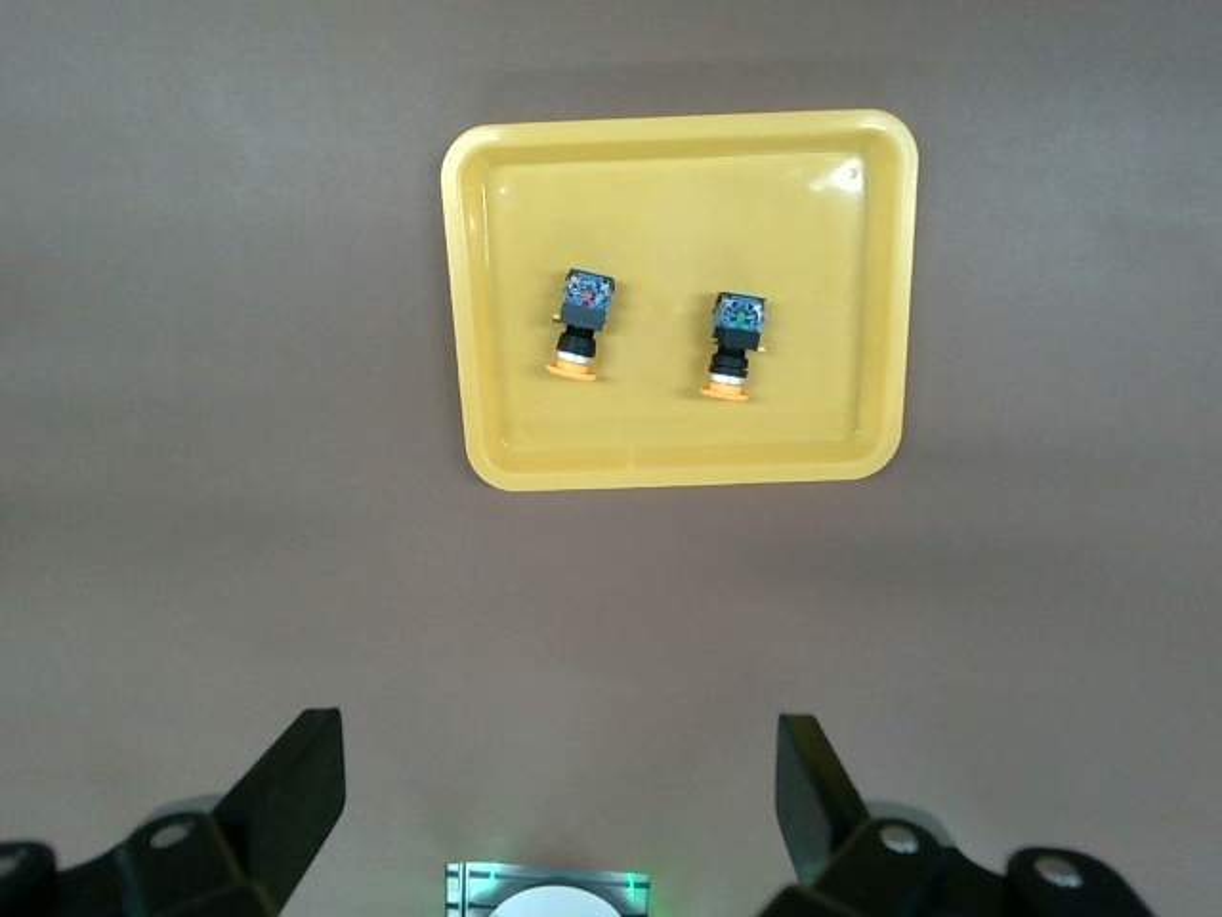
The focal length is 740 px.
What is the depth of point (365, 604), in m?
0.631
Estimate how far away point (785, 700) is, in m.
0.649
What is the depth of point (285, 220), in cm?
55.1
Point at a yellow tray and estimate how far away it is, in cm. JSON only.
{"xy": [489, 287], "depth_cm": 56.2}
